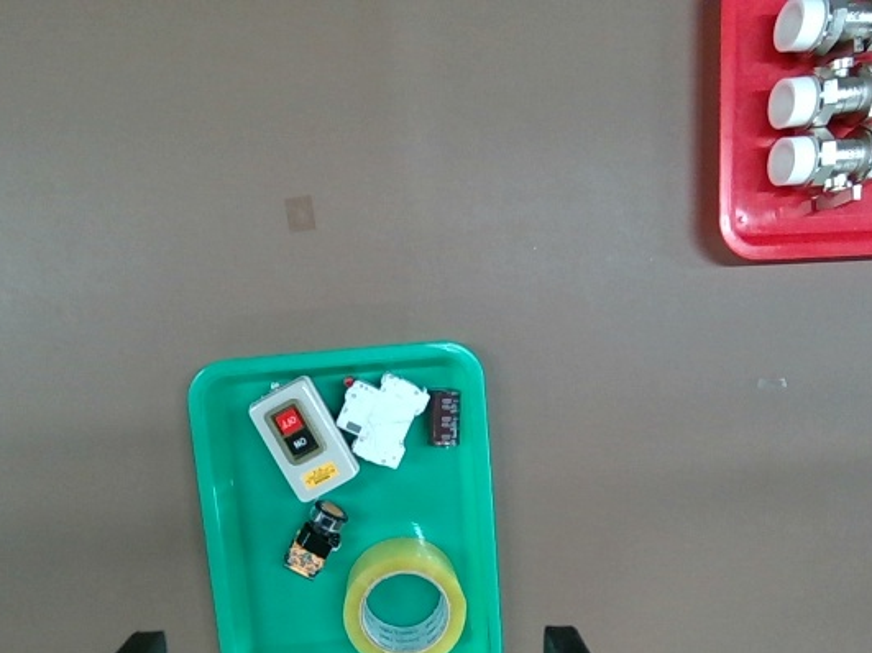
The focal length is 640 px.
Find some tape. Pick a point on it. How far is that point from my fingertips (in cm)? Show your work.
Where the fingertips would meet: pixel (359, 641), depth ≈ 16.4 cm
Tape: pixel (391, 647), depth ≈ 58.6 cm
Ahead = object depth - fingertip depth = 58.6 - 16.4 = 42.2 cm
Right of the fingertips ≈ 0.3 cm
Down from the fingertips ≈ 16.5 cm
Distance = sqrt(ahead^2 + right^2 + down^2) = sqrt(42.2^2 + 0.3^2 + 16.5^2) = 45.3 cm
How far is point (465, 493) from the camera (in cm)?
60.9
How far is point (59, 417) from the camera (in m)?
0.582
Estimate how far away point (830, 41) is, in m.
0.545
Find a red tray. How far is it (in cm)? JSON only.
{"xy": [767, 222], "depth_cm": 59.3}
